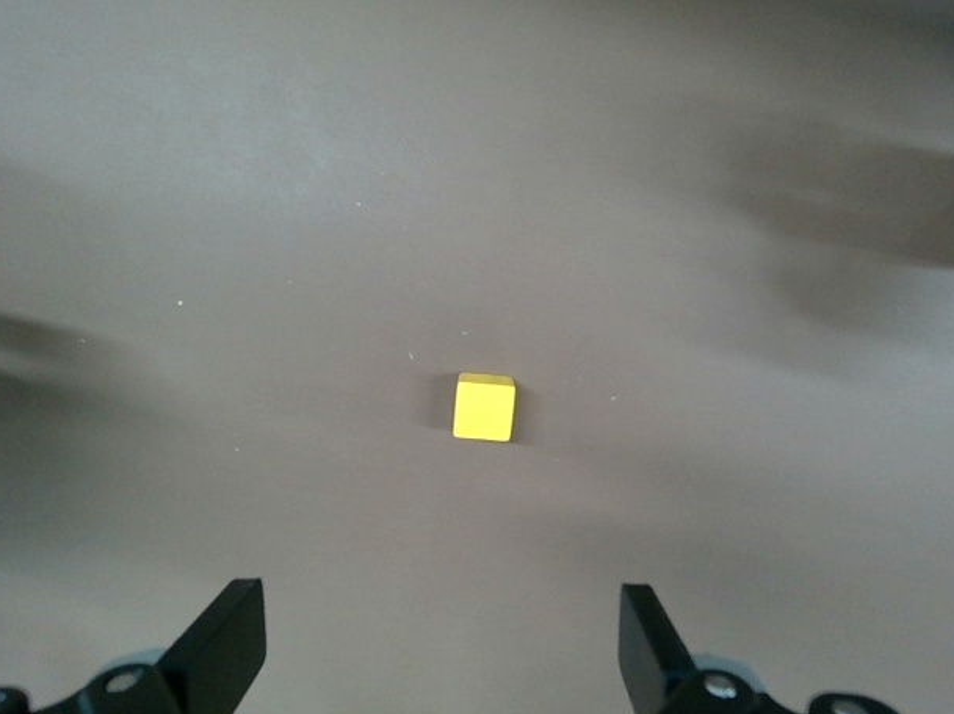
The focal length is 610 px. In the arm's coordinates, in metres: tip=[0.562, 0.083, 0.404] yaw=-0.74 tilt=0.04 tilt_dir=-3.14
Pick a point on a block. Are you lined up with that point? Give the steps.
Block: pixel (484, 409)
Where the gripper would land: (482, 388)
Gap right in the picture ~ 0.001 m
Gap up in the picture ~ -0.018 m
Picture right, in the arm's axes = (cos(yaw), sin(yaw)) = (cos(-0.74), sin(-0.74)) = (0.738, -0.674)
Picture up, in the arm's axes = (-sin(yaw), cos(yaw)) = (0.674, 0.738)
Move = gap right * picture right + gap up * picture up = 0.001 * (0.738, -0.674) + (-0.018) * (0.674, 0.738) = (-0.011, -0.014) m
Goal = tip + move = (0.562, 0.083) + (-0.011, -0.014) = (0.551, 0.069) m
Length of the move = sqrt((-0.011)**2 + (-0.014)**2) = 0.018 m
Lined up (within 0.02 m)? 0.018 < 0.02, so yes
